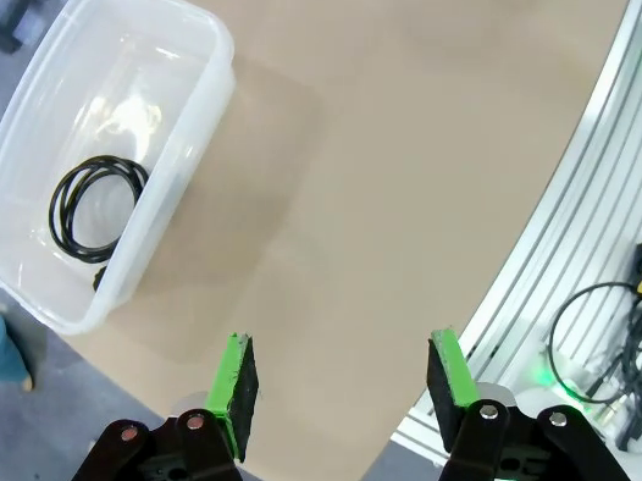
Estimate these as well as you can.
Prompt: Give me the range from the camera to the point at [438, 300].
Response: 0.457 metres

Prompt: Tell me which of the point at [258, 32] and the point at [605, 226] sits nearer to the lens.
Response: The point at [258, 32]

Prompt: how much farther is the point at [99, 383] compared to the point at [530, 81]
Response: 0.965 metres

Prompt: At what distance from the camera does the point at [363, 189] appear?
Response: 0.463 metres

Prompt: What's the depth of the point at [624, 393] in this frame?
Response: 0.515 metres

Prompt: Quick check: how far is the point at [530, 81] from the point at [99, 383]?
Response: 1.585 metres

